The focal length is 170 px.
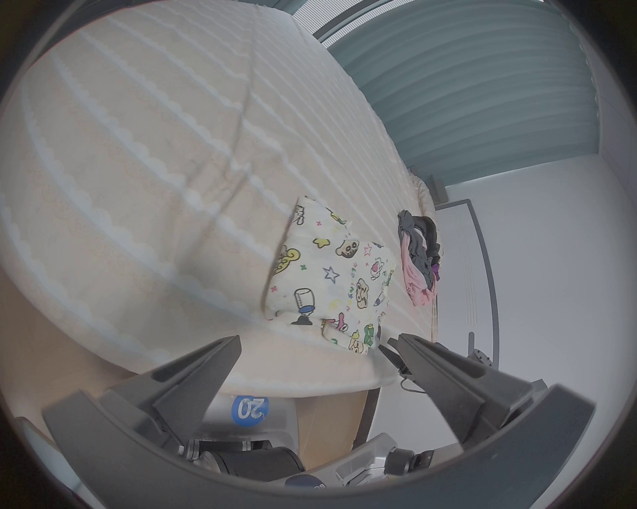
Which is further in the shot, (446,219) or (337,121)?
(446,219)

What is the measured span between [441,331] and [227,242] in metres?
1.335

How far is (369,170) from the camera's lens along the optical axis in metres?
0.538

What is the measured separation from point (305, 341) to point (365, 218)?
335 mm

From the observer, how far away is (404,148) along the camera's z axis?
1343 mm

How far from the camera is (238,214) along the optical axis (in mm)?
191

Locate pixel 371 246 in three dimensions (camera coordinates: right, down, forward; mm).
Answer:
(97, -16, 306)

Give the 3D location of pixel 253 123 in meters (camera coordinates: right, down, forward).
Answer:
(-0.102, -0.206, 0.220)

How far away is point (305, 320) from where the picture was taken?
223 mm

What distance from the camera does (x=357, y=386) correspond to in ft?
1.045

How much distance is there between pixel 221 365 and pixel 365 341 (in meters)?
0.274

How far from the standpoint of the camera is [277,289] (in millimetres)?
189

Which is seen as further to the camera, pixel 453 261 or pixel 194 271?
pixel 453 261

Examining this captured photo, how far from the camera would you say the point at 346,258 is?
0.255 metres

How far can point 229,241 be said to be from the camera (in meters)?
0.178

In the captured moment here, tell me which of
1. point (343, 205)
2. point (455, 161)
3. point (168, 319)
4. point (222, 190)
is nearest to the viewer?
point (168, 319)

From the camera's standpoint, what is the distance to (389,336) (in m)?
0.455

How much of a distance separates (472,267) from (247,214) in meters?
1.482

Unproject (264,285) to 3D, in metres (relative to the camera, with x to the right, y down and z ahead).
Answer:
(-0.065, 0.038, 0.203)

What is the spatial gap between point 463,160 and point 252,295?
81.69 inches

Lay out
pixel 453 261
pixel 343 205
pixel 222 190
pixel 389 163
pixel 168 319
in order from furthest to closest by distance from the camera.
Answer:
pixel 453 261 → pixel 389 163 → pixel 343 205 → pixel 222 190 → pixel 168 319

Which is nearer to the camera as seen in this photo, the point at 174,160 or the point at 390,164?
the point at 174,160

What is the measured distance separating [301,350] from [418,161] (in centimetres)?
194.1
